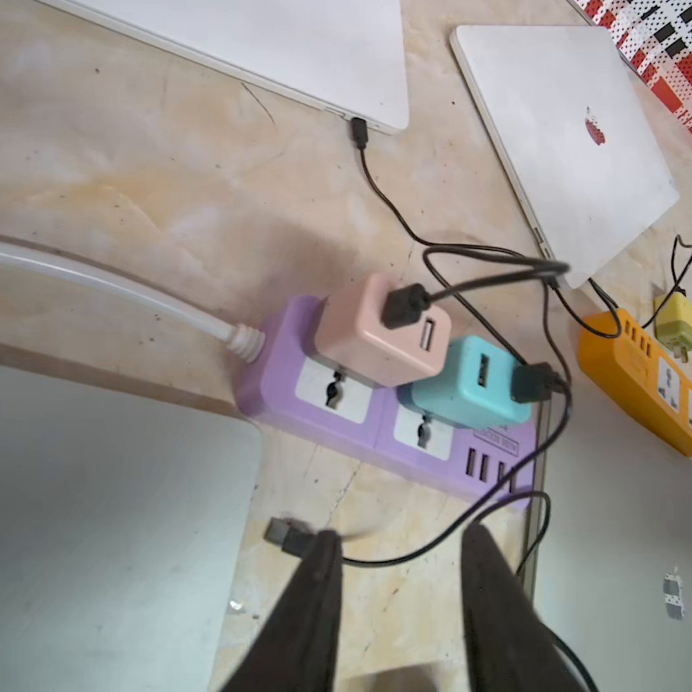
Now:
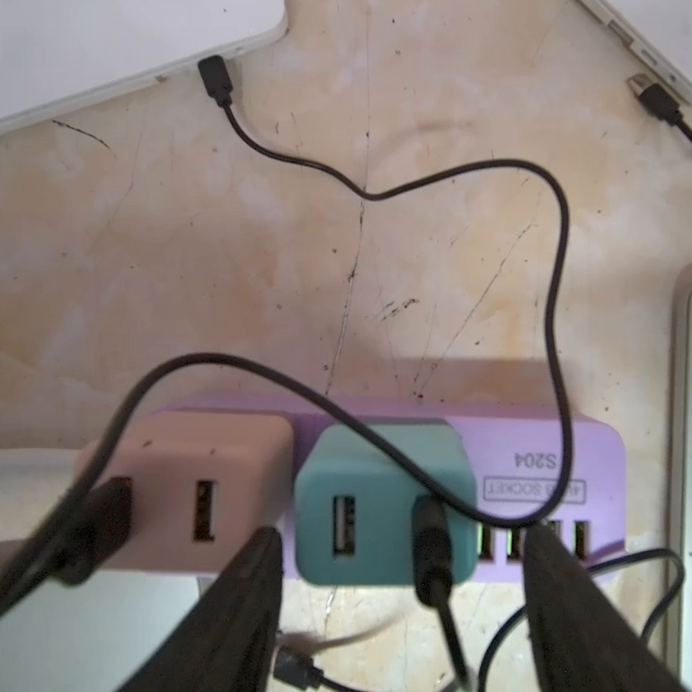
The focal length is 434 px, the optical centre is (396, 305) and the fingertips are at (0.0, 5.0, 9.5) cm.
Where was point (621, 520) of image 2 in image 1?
[530, 476]
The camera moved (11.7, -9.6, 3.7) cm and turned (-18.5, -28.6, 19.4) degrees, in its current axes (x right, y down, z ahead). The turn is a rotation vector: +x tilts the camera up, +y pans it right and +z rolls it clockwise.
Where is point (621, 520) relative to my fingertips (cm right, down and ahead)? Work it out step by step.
Match in image 1: (530, 476)
Lens distortion: small
Without the rotation = (530, 476) rotated by (18.5, 28.6, -19.4) degrees = (864, 248)
Shift in y = 248 - 520 = -272 px
Pixels from centre = 248 - 305 = -57 px
Depth = (focal length * move down - pixels from centre * move ahead) / shift = (434 * (-9.6) - (-57) * 3.7) / (-272) = (-4166.4 - (-210.9)) / (-272) = -3955.5 / (-272) = 14.5 cm
Right of the camera: about 7.5 cm
Down from the camera: about 6.8 cm
From the fingertips = (right, down, depth) - fingertips = (7.5, 6.8, 14.5) - (0.0, 5.0, 9.5) = (7.5, 1.8, 5.0) cm
Would closing now pinch that exact spot? no
